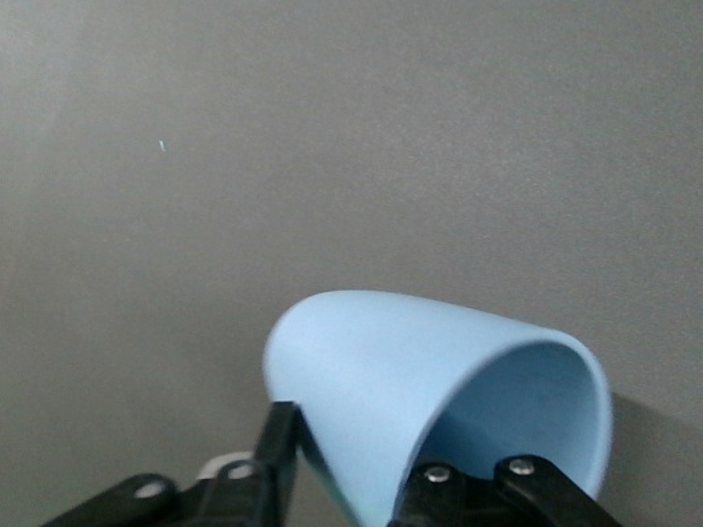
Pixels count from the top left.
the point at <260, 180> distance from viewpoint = 11.0 inches
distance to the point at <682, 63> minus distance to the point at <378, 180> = -2.4 inches
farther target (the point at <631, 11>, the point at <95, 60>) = The point at <95, 60>
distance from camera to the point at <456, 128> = 8.8 inches
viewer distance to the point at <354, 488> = 5.0 inches
